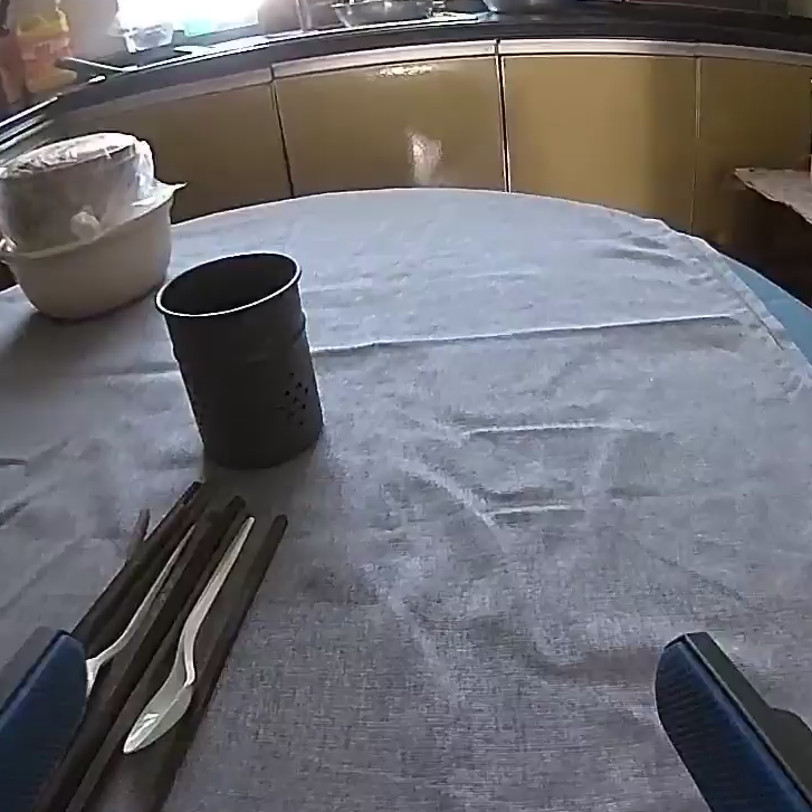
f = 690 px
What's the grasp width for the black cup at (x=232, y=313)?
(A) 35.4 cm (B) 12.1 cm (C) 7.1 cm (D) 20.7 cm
C
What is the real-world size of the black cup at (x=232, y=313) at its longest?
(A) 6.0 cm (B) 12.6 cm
B
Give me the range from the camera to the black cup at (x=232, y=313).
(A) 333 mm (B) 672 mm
A
